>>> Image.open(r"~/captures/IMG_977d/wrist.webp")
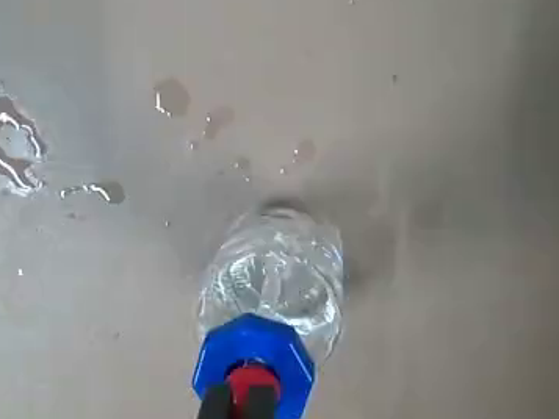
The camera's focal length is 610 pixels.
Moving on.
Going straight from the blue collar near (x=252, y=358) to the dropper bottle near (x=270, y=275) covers 4 cm.
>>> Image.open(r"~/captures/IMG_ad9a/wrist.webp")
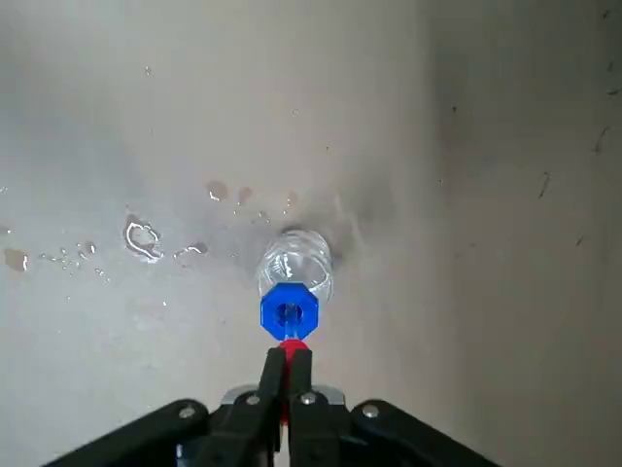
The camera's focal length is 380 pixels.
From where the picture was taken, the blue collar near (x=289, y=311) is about 22 cm away.
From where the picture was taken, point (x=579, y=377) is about 34 cm away.
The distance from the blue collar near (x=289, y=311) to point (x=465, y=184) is 18 cm.
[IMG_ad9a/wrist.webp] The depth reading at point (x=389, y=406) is 10 cm.
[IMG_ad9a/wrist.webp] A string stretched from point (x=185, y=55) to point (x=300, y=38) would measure 9 cm.
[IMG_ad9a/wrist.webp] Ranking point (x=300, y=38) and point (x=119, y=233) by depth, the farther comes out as point (x=119, y=233).
